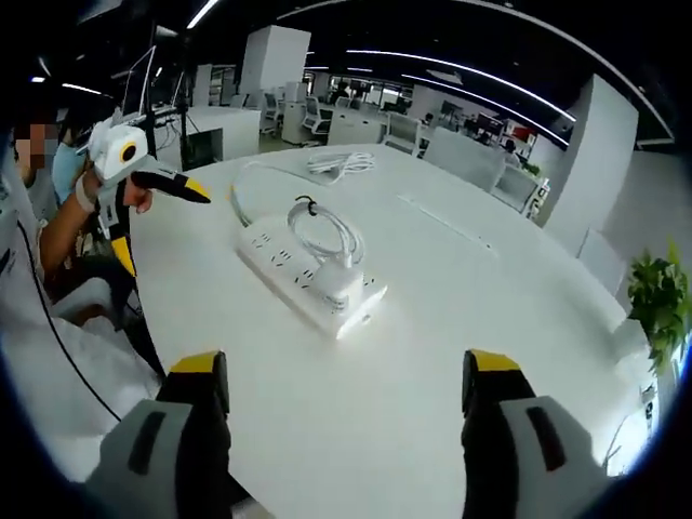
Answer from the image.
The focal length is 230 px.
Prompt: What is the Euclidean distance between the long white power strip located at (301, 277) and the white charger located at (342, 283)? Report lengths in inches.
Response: 2.9

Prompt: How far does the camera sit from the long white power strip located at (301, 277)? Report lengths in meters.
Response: 0.257

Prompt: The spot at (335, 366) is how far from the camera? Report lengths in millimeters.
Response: 210

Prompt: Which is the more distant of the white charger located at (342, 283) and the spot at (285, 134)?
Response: spot at (285, 134)

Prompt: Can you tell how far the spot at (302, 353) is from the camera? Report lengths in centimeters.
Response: 21.5

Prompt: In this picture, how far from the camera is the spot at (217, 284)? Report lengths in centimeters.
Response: 25.5

